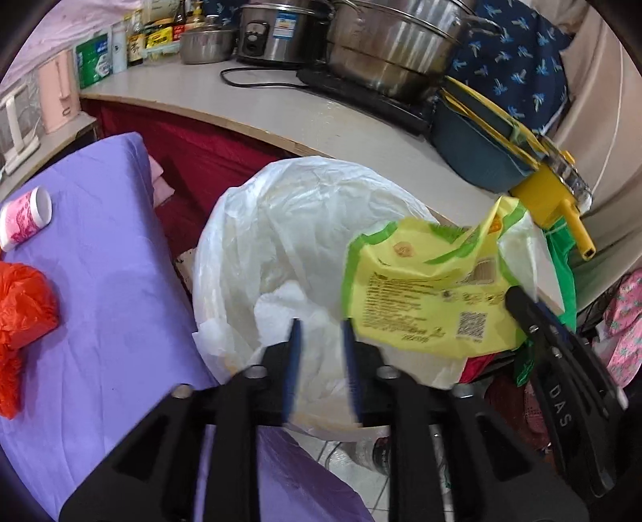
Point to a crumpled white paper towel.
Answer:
(289,309)

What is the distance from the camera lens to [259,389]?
7.2 cm

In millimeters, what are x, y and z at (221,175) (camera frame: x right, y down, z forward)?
(-212, -180, 469)

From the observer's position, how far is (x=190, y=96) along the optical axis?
323mm

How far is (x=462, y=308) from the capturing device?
149 millimetres

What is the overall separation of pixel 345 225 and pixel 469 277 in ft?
0.603

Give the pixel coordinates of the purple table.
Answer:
(100, 273)

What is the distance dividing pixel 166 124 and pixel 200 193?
0.660 feet

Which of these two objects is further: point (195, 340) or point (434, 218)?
point (434, 218)

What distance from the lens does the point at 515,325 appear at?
0.125 metres

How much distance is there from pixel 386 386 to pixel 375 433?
93 mm

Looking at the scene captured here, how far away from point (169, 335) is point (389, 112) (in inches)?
18.30

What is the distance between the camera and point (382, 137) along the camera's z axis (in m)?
0.356

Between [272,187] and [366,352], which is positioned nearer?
[366,352]

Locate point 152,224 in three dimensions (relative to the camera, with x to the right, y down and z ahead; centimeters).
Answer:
(-19.5, -4.2, 23.4)

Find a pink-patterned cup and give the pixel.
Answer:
(24, 219)

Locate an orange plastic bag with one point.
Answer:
(24, 305)

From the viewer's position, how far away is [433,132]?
0.385 metres

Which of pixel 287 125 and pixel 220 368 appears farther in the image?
pixel 287 125

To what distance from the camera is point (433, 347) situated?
15.0 centimetres

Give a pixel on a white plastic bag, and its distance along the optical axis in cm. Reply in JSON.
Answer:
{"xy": [305, 209], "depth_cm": 27.6}

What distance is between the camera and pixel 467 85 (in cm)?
51.8
